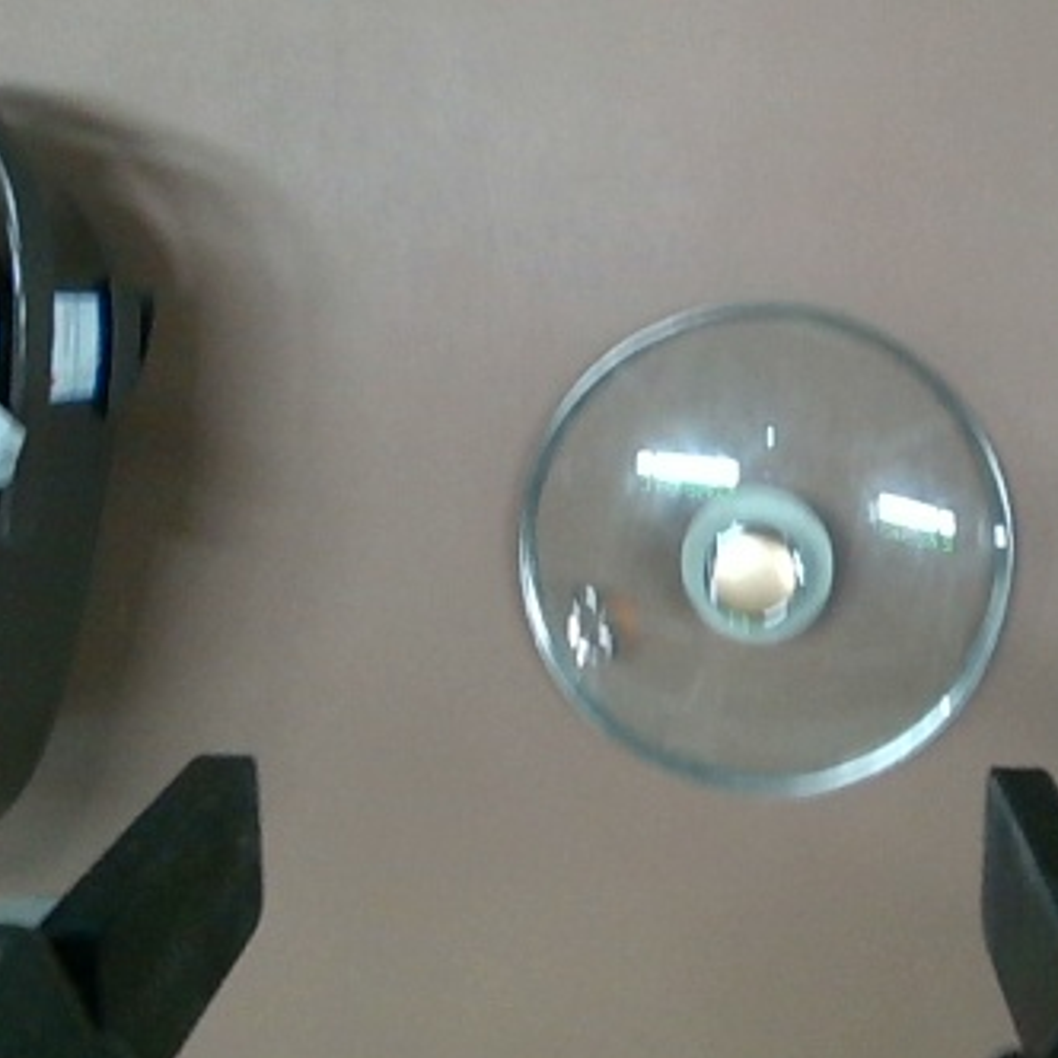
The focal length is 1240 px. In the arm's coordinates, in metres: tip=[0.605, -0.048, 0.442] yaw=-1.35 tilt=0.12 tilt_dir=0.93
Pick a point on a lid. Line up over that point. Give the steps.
Lid: at (766, 521)
Going straight down, the gripper lands at: (753, 495)
Gap right in the picture ≈ 0.007 m
Gap up in the picture ≈ -0.012 m
Picture right, in the arm's axes = (cos(yaw), sin(yaw)) = (cos(-1.35), sin(-1.35)) = (0.219, -0.976)
Picture up, in the arm's axes = (-sin(yaw), cos(yaw)) = (0.976, 0.219)
Move = gap right × picture right + gap up × picture up = 0.007 × (0.219, -0.976) + (-0.012) × (0.976, 0.219) = (-0.010, -0.009) m
Target = tip + move = (0.605, -0.048) + (-0.010, -0.009) = (0.595, -0.057) m
Length of the move = √((-0.010)² + (-0.009)²) = 0.013 m
Lined up before the move (within 0.02 m)? 0.013 < 0.02, so yes
